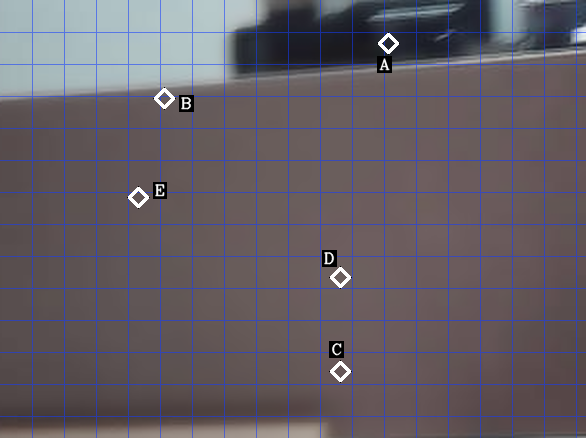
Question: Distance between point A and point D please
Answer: approximately 153.1 cm

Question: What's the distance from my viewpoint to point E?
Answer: approximately 75.4 cm

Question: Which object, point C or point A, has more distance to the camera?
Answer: point A

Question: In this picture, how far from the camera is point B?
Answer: approximately 73.0 cm

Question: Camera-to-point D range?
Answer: approximately 73.3 cm

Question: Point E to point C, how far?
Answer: approximately 22.4 cm

